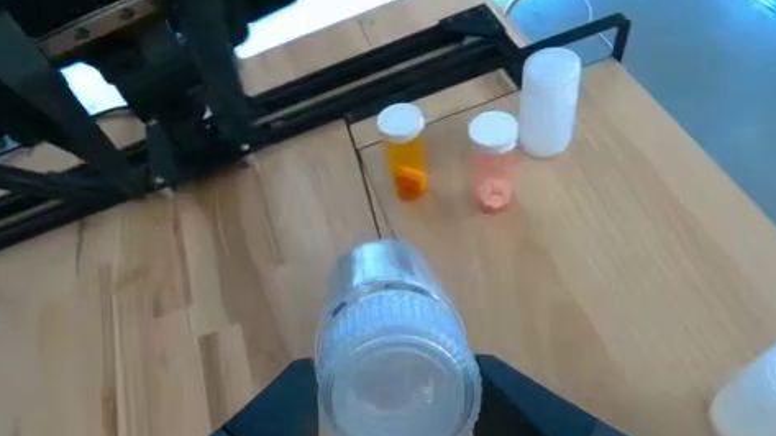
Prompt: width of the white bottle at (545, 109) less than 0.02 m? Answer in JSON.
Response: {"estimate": false}

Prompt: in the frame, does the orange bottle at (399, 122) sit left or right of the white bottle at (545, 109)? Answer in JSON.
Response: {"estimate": "left"}

